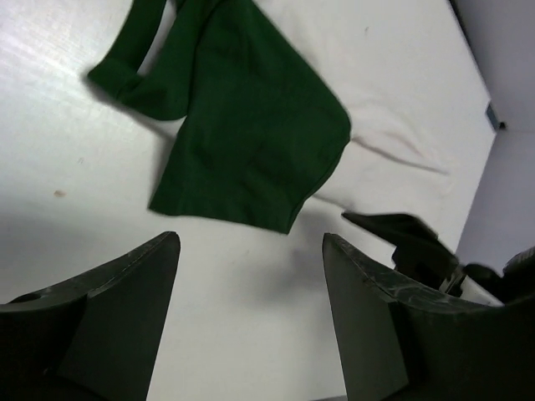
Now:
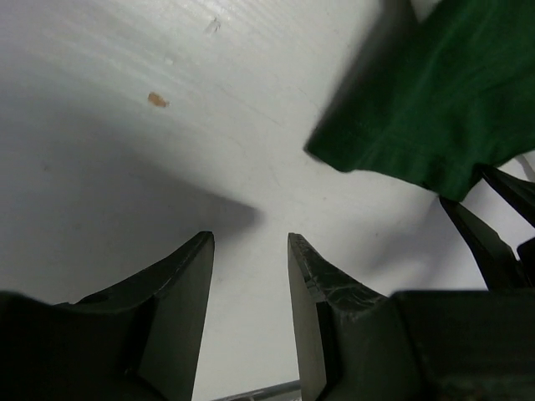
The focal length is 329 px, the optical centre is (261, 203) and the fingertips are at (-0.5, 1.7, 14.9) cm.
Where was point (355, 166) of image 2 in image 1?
[179, 212]
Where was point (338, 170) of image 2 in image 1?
[169, 215]
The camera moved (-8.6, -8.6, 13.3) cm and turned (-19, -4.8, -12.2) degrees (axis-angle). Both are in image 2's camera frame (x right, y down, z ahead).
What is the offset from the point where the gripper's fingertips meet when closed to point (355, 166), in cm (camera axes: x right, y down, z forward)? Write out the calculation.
In image 1: (179, 212)
Lens distortion: small
Without the rotation = (179, 212) rotated by (19, 4.8, 12.2) degrees = (216, 86)
Parallax in x = 216 - 355 = -139 px
Pixels from centre = 216 - 261 = -45 px
Depth = (focal length * move right - pixels from centre * move ahead) / parallax = (329 * (-8.6) - (-45) * 13.3) / (-139) = (-2829.4 - (-598.5)) / (-139) = -2230.9 / (-139) = 16.0 cm
Right of the camera = (x - centre x) * depth / focal length = (355 - 261) * 16.0 / 329 = 4.6 cm
Down from the camera = (y - centre y) * depth / focal length = (166 - 203) * 16.0 / 329 = -1.8 cm
From the fingertips = (right, down, depth) - fingertips = (4.6, -1.8, 16.0) - (-0.5, 1.7, 14.9) = (5.1, -3.5, 1.1) cm
Would the fingertips close on that exact spot? no
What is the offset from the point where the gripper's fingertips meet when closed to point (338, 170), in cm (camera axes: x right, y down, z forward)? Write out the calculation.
In image 1: (169, 215)
Lens distortion: small
Without the rotation = (169, 215) rotated by (19, 4.8, 12.2) degrees = (206, 87)
Parallax in x = 206 - 338 = -132 px
Pixels from centre = 206 - 261 = -55 px
Depth = (focal length * move right - pixels from centre * move ahead) / parallax = (329 * (-8.6) - (-55) * 13.3) / (-132) = (-2829.4 - (-731.5)) / (-132) = -2097.9 / (-132) = 15.9 cm
Right of the camera = (x - centre x) * depth / focal length = (338 - 261) * 15.9 / 329 = 3.7 cm
Down from the camera = (y - centre y) * depth / focal length = (170 - 203) * 15.9 / 329 = -1.6 cm
From the fingertips = (right, down, depth) - fingertips = (3.7, -1.6, 15.9) - (-0.5, 1.7, 14.9) = (4.2, -3.3, 1.0) cm
Would the fingertips close on that exact spot? no
